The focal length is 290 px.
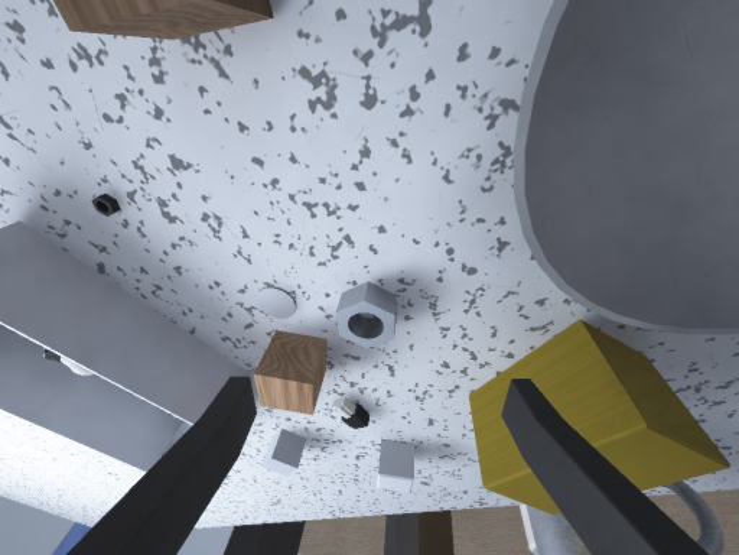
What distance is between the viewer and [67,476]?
483 millimetres

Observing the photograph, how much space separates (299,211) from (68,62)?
4.18 inches

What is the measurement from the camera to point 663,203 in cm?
11.8

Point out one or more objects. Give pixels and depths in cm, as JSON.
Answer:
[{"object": "coin", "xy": [276, 302], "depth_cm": 18.2}, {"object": "block", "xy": [601, 409], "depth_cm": 13.1}, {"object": "cube", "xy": [292, 372], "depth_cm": 17.6}, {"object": "plug", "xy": [351, 414], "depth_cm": 23.5}, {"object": "nut", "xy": [361, 324], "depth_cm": 17.7}]

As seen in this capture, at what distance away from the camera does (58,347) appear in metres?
0.158

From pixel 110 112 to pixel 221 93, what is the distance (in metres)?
0.054

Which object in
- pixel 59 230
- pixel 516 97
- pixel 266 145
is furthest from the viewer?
pixel 59 230

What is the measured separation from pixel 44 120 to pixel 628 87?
9.38 inches

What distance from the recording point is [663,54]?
0.092 metres

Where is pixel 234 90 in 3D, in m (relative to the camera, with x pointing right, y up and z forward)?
(-0.054, 0.075, 0.117)

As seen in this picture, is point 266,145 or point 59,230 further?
point 59,230

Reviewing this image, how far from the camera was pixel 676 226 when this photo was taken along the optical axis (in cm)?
11.9

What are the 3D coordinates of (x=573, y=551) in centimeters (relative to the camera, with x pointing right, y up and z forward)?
(11.6, -15.6, 16.7)

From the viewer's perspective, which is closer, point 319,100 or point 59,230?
point 319,100

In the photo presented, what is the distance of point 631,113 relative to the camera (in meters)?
0.102

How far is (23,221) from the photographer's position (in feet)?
0.563

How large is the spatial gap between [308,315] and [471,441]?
186 mm

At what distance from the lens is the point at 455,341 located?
185mm
